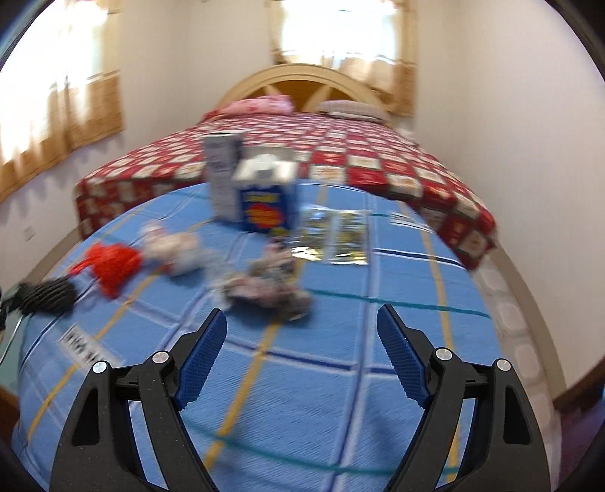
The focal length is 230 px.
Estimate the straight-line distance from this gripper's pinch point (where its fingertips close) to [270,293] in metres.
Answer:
0.060

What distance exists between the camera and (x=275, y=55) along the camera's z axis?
5.861 ft

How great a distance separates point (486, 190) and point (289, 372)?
79.37 inches

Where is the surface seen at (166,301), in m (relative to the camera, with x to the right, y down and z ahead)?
(-0.135, 0.054, 0.206)

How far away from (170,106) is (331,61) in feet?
6.158

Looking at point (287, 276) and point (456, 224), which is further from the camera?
point (456, 224)

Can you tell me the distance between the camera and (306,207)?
35.2 cm

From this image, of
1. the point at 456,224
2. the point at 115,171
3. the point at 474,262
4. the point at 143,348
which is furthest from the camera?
the point at 115,171

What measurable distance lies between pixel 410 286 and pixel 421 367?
0.176 m

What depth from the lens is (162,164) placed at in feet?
2.098

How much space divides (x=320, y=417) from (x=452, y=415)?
0.375ft

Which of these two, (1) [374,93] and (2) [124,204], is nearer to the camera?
(2) [124,204]

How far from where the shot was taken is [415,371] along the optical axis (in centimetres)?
6.7

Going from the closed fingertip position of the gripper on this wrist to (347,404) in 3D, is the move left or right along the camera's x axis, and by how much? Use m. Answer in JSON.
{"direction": "right", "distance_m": 0.033}

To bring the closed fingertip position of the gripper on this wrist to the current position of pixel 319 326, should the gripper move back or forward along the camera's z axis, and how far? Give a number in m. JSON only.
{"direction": "forward", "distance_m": 0.064}

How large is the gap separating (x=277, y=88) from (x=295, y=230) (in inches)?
92.73

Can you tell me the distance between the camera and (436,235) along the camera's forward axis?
291mm

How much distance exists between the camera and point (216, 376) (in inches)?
5.93

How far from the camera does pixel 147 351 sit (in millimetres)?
158

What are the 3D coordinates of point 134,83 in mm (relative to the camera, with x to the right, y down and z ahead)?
(-1612, -1621, 1412)

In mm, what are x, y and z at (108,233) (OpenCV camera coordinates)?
(-314, -25, 289)

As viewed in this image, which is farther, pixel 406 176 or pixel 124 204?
pixel 124 204

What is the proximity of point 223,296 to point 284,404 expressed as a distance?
0.117 meters

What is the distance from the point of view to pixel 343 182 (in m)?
0.499

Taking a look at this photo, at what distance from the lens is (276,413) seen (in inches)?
5.14

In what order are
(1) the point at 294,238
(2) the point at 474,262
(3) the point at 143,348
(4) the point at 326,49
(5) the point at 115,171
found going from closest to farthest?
1. (3) the point at 143,348
2. (1) the point at 294,238
3. (2) the point at 474,262
4. (5) the point at 115,171
5. (4) the point at 326,49

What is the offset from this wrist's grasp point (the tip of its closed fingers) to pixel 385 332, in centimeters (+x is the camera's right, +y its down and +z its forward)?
(3.9, 0.3, -2.9)
